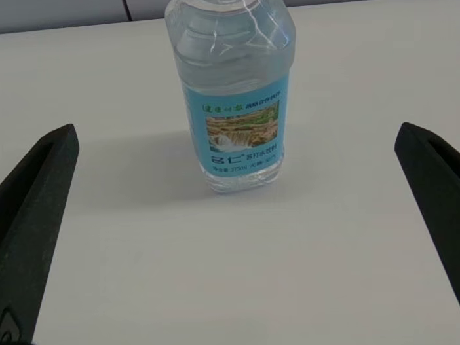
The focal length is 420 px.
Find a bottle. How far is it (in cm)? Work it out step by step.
Position in the image: (229, 20)
Opposite edges: (176, 61), (295, 34)
Size in the image = √((295 - 176)² + (61 - 34)²) = 122 px
Actual size ≈ 5.8 cm
Distance = focal length × actual size / size in the image = 420 × 5.8 / 122 = 20.0 cm
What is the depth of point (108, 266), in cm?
27.7
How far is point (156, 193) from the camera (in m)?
0.302
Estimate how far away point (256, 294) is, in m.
0.258
